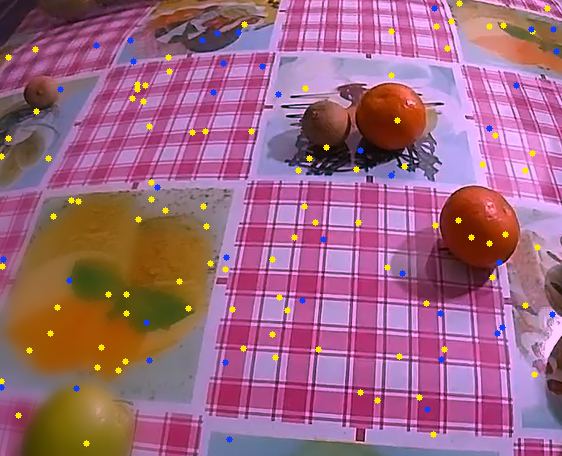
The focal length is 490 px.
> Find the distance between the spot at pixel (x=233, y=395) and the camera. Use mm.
182 mm
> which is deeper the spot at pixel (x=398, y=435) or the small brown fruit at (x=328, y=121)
the small brown fruit at (x=328, y=121)
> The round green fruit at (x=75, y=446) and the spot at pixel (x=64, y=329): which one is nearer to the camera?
the round green fruit at (x=75, y=446)
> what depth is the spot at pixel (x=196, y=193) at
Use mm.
251 mm
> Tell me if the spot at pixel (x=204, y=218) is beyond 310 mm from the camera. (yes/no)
no
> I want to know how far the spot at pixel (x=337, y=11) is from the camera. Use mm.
359 mm
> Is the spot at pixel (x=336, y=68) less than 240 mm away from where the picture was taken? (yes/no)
no
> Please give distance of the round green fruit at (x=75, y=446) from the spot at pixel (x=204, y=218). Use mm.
128 mm
